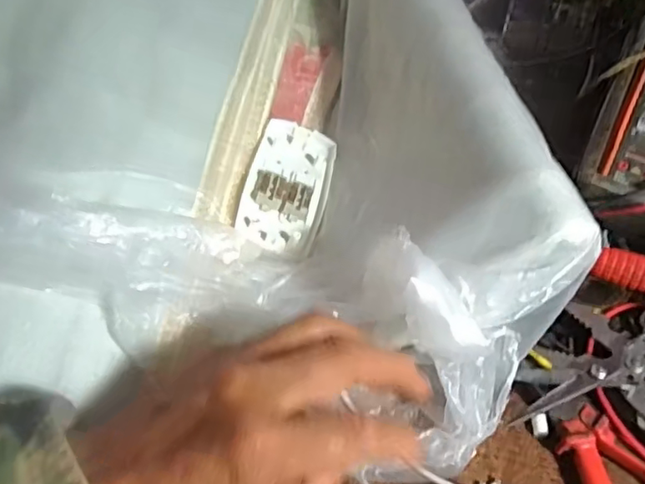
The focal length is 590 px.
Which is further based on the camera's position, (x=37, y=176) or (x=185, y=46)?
(x=185, y=46)

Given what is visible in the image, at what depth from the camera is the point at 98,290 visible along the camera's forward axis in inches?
11.73

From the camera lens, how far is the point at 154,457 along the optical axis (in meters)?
0.24

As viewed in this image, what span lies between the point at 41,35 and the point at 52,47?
11 mm

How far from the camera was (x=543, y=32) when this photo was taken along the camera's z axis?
58.2 centimetres

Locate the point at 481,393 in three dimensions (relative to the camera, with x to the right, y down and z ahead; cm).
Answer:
(8.5, 8.1, 31.6)

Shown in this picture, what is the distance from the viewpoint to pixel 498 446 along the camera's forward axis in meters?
0.34

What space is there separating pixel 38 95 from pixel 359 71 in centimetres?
21.2

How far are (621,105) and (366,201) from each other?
22.0cm

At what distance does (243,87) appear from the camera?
1.375 ft

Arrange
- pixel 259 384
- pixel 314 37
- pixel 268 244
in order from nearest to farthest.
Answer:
pixel 259 384, pixel 268 244, pixel 314 37

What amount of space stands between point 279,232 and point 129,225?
0.10 m

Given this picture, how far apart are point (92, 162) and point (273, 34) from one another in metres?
0.19

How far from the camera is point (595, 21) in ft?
1.84

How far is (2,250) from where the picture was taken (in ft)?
0.95

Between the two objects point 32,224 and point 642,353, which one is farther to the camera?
point 642,353

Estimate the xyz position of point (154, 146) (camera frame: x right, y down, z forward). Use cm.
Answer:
(-10.1, -5.8, 36.0)

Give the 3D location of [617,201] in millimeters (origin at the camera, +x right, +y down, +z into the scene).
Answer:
(206, -28, 414)

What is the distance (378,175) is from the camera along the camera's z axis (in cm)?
38.2

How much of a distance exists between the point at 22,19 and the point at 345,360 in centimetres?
28.3

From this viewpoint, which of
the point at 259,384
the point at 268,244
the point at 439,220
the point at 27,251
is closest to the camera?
the point at 259,384

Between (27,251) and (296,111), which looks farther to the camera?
(296,111)

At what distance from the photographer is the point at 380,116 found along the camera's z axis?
39.9 centimetres
